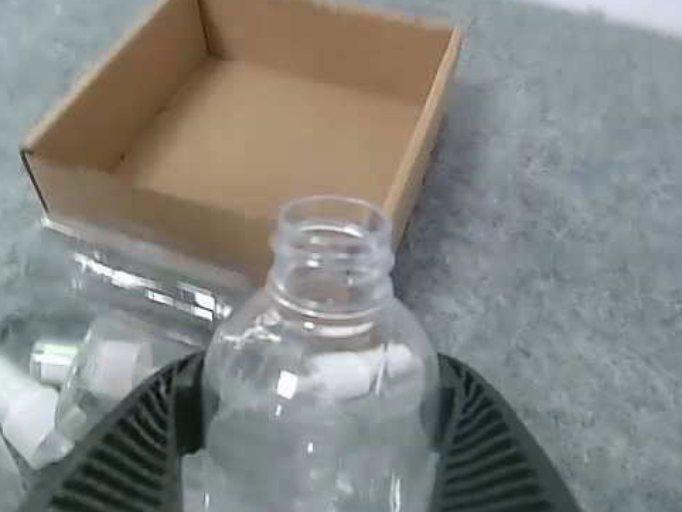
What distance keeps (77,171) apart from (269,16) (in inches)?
5.97

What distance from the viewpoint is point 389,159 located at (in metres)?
0.33

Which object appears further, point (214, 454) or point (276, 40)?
point (276, 40)

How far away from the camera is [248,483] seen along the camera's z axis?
4.44 inches

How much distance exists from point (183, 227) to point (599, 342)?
178 millimetres

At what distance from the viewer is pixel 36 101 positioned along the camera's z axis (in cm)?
35.2

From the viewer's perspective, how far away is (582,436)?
244mm

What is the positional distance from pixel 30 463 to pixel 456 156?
0.24m

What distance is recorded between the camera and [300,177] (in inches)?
12.60

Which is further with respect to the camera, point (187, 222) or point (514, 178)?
point (514, 178)

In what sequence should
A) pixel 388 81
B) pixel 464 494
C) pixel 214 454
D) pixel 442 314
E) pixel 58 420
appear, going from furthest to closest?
pixel 388 81 > pixel 442 314 > pixel 58 420 > pixel 214 454 > pixel 464 494

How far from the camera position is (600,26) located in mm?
419

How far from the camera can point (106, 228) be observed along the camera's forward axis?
26.9 cm

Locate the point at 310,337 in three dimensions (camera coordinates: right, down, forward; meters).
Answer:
(-0.005, 0.013, 0.105)

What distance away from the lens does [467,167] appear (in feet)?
1.09

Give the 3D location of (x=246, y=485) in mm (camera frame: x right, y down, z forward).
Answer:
(-17, 40, 113)

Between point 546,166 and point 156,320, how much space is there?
0.21m

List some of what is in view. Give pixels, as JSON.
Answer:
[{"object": "uncapped clear bottle", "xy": [326, 327]}]
